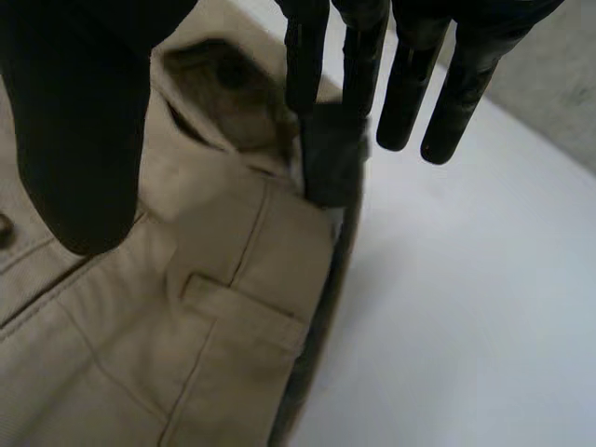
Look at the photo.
> Let me know the depth of the spot at [582, 155].
Options: 92.3cm | 53.5cm | 159.0cm
53.5cm
> Find the distance between the spot at [545, 45] and the spot at [565, 83].
Options: 6.2cm | 13.1cm | 27.6cm | 58.2cm
6.2cm
> camera to the spot at [545, 45] distance pls
Options: 52.1cm | 158.6cm | 90.9cm
52.1cm
> Camera-to-spot at [565, 83] range?
Options: 52.0cm | 199.3cm | 390.1cm | 101.8cm
52.0cm
> Estimate the camera's range to the spot at [559, 128].
Options: 54.3cm | 94.3cm
54.3cm
